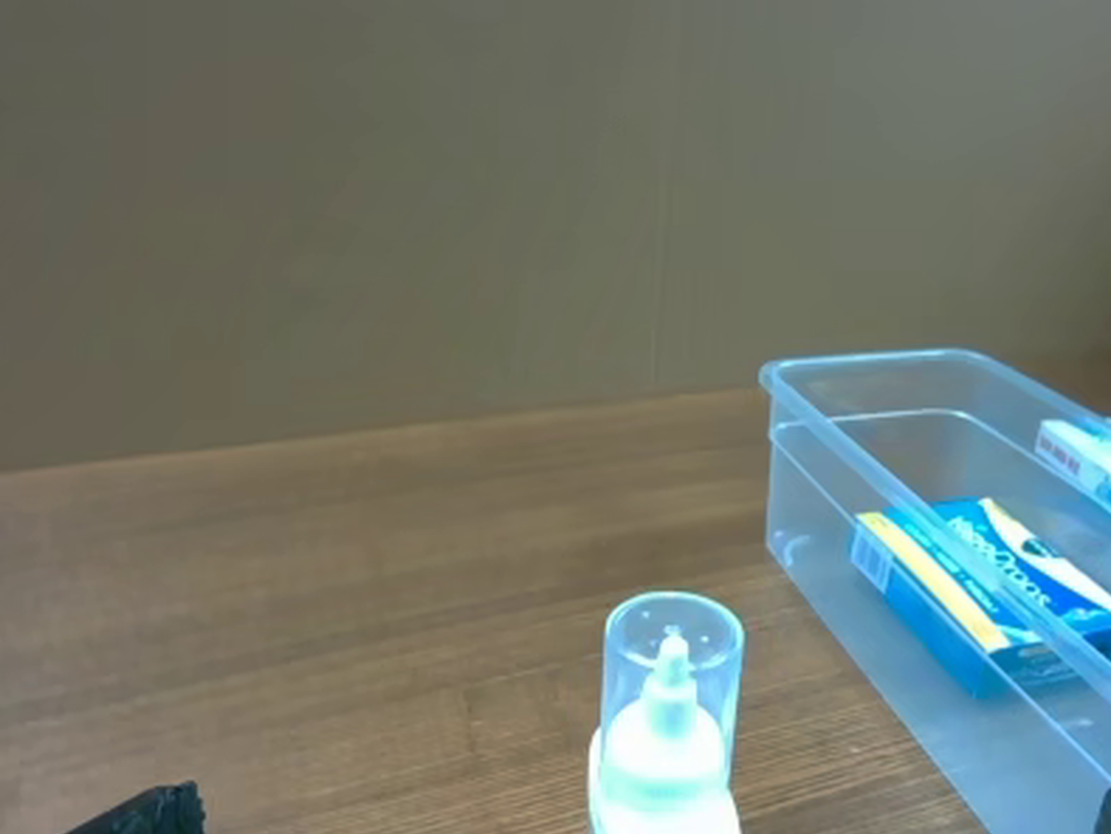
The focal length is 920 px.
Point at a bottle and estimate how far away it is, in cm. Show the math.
Pixel: (672, 646)
Opposite edges: (590, 802), (731, 804)
Span in the image = √((731 - 590)² + (804 - 802)²) = 141 px
Real span ≈ 3.0 cm
Distance from the camera = focal length · real span / span in the image = 920 · 3.0 / 141 = 19.6 cm
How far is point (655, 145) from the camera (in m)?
0.58
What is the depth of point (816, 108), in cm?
60.3
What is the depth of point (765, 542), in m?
0.49
